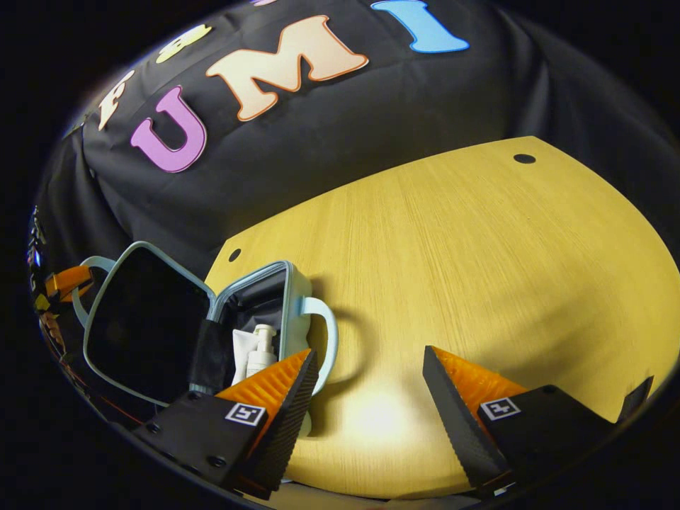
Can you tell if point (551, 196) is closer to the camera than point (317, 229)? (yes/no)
Yes
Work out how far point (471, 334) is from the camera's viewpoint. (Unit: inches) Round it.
About 9 inches.
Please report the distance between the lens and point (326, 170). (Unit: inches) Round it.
I'd say 24 inches.
